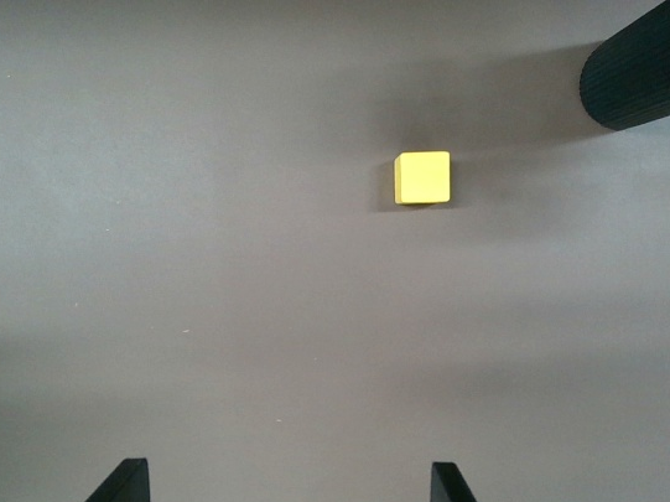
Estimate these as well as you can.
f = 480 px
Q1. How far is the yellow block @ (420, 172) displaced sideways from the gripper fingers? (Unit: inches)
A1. Right by 4.2 inches.

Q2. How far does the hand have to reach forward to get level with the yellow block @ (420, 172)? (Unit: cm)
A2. Roughly 33.2 centimetres.

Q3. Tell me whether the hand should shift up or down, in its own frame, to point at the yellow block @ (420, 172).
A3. Up.

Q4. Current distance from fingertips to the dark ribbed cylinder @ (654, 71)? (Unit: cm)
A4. Roughly 44.8 centimetres.

